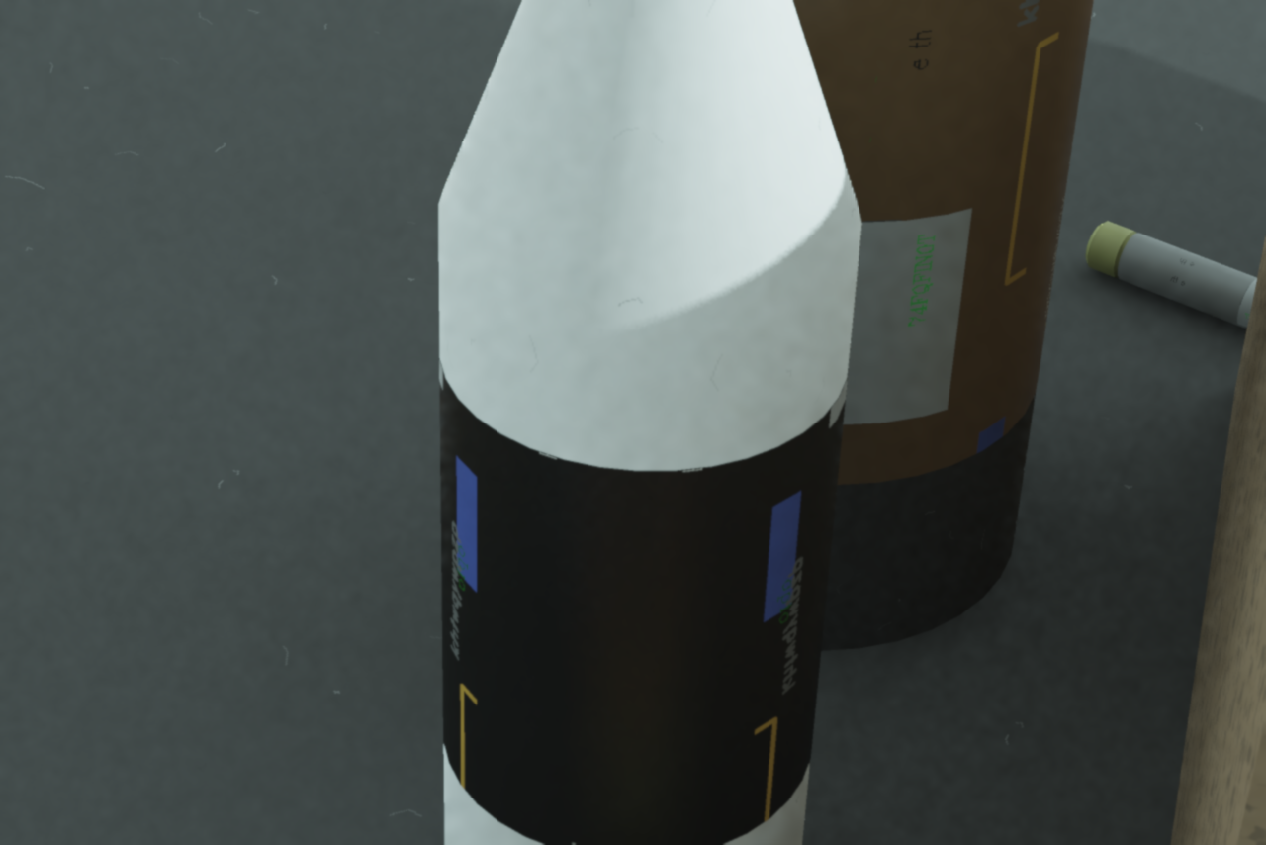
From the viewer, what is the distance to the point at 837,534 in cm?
50.9

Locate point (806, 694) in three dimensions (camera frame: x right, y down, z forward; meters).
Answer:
(0.027, 0.042, 0.425)

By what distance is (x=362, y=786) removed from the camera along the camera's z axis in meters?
0.491

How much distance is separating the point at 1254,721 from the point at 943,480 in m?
0.223

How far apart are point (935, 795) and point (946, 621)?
0.048m

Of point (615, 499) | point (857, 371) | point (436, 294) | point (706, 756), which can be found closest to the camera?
point (615, 499)

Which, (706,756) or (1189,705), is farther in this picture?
(1189,705)

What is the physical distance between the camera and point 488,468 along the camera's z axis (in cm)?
39.0

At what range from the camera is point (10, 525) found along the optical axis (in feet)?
1.797

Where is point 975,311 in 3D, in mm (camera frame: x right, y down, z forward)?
(61, -20, 488)

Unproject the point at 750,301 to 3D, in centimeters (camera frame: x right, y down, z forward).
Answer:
(1.6, -1.6, 36.7)

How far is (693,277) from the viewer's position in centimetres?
36.3

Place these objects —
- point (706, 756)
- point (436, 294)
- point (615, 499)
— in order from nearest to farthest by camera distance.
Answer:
point (615, 499)
point (706, 756)
point (436, 294)

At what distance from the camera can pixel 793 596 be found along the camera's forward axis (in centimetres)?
40.6

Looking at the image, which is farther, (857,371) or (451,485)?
(857,371)

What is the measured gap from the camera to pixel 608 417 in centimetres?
37.4

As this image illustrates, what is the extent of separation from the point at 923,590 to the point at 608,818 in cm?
12.4

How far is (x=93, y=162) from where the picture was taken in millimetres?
662

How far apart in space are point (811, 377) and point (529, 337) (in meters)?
0.041

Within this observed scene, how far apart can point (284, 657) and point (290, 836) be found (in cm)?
4.8

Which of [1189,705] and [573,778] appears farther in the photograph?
[1189,705]

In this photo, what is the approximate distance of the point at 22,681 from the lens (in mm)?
511

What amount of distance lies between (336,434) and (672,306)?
8.78 inches
